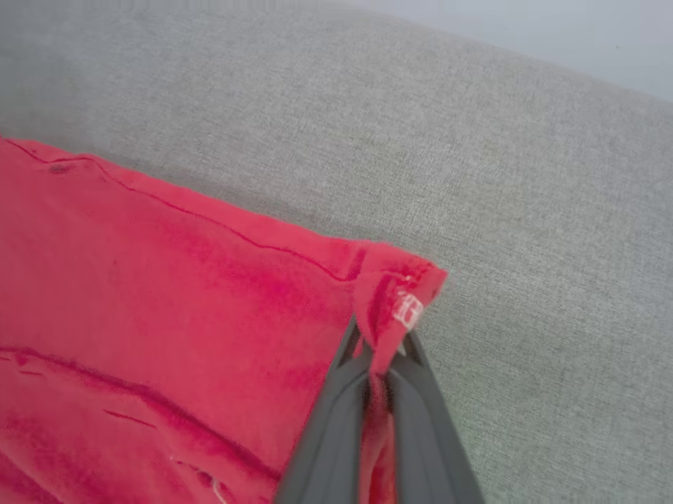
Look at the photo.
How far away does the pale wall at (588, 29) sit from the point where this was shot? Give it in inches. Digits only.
12.7

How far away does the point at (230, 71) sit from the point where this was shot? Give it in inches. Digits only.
9.8

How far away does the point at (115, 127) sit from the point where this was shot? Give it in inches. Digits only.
9.4

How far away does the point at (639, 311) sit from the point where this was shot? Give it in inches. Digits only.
6.8

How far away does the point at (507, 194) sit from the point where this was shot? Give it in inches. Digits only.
7.9

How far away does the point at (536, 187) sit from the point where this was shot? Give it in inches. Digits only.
7.9

